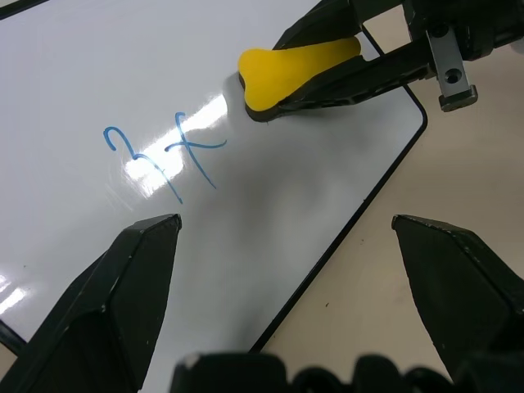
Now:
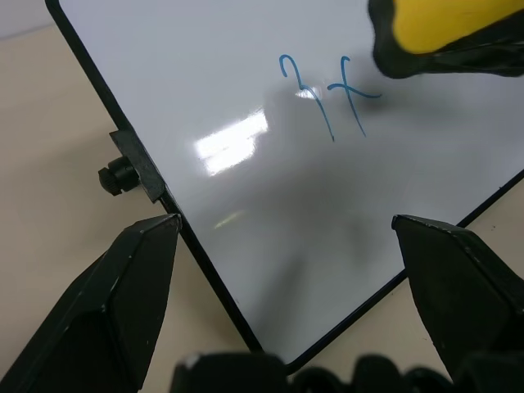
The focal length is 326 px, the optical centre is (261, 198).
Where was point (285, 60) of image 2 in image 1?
[110, 132]
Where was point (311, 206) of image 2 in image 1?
hidden
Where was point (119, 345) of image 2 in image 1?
on the gripper
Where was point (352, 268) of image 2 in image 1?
[226, 325]
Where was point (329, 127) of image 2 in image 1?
[174, 190]
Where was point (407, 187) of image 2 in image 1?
[270, 226]
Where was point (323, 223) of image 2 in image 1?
[186, 289]
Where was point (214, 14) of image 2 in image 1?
[15, 101]
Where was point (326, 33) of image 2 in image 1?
[153, 93]
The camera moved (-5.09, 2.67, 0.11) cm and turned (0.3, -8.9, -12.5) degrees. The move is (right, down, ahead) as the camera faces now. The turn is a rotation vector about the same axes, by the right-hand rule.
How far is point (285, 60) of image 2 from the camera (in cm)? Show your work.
Same point in image 1: (110, 132)
Lens distortion: small
Without the rotation = (110, 132) rotated by (-0.3, 8.9, 12.5) degrees = (184, 113)
Parallax in x = 184 - 285 = -101 px
Pixels from centre = 184 - 261 = -77 px
Depth = (focal length * move right - pixels from centre * move ahead) / parallax = (326 * (-5.09) - (-77) * 0.11) / (-101) = (-1659.34 - (-8.47)) / (-101) = -1650.87 / (-101) = 16.3 cm
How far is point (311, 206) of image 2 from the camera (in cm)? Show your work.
Same point in image 1: hidden, so can't triangulate
Depth ≈ 15.8 cm
